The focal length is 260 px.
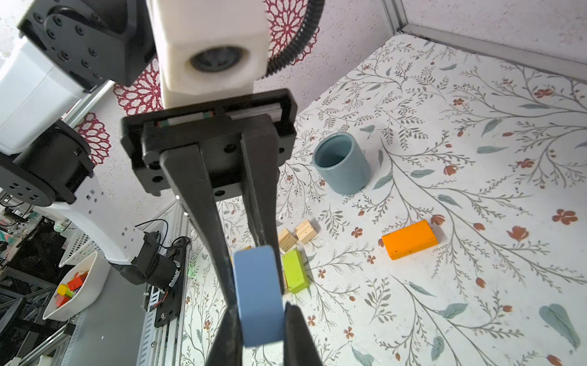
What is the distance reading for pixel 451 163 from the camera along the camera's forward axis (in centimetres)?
39.0

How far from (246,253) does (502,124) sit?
0.430 metres

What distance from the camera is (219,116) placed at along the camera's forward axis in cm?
13.7

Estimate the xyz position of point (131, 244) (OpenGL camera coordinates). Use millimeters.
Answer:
(-316, -113, -466)

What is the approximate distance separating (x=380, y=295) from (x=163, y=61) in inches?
13.64

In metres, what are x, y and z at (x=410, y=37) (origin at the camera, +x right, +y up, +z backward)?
(0.263, 0.314, -0.610)

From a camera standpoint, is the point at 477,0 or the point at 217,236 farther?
the point at 477,0

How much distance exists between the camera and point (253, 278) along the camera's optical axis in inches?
3.36

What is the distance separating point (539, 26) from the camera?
413 millimetres

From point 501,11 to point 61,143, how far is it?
2.287 ft

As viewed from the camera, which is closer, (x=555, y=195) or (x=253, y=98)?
(x=253, y=98)

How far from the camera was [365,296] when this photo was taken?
349mm

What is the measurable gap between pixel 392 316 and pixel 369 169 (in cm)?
21.0

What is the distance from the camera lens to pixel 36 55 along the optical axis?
172mm

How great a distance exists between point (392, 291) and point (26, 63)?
1.401ft

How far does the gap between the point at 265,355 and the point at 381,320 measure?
0.987 feet

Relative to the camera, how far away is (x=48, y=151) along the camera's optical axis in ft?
0.980

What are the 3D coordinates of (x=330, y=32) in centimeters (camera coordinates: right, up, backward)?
(9.4, 37.1, -67.7)

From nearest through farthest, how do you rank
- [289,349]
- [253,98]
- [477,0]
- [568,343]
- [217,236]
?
[289,349] < [217,236] < [253,98] < [568,343] < [477,0]

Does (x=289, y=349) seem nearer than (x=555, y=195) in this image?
Yes

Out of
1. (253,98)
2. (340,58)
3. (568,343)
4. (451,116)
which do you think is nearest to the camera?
(253,98)

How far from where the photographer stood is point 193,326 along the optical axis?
479mm

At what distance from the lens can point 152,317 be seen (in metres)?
0.553
